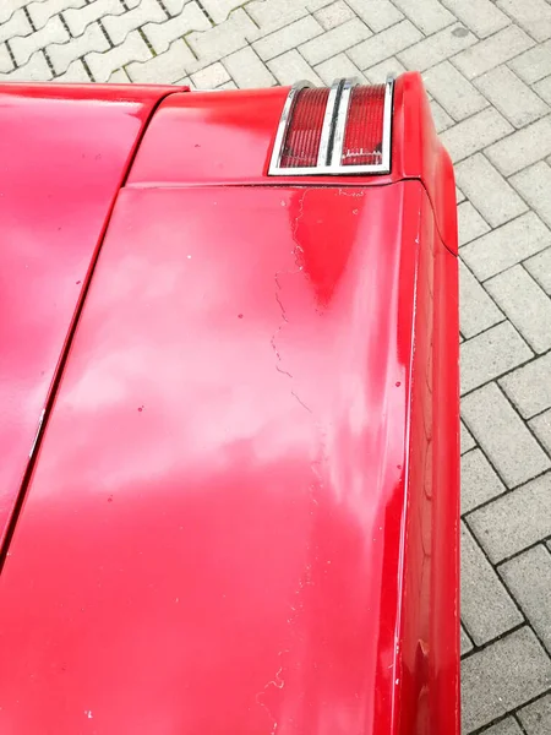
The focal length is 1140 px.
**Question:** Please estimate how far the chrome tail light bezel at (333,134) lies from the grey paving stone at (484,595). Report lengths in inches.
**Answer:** 33.9

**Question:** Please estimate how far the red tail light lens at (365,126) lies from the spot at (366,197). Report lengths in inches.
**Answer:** 6.0

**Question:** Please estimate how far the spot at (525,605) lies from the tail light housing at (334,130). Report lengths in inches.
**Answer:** 35.0

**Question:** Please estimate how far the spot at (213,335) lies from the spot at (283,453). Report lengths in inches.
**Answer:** 7.1

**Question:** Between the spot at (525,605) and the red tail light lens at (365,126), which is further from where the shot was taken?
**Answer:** spot at (525,605)

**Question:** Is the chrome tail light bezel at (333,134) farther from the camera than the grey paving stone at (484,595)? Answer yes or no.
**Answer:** No.

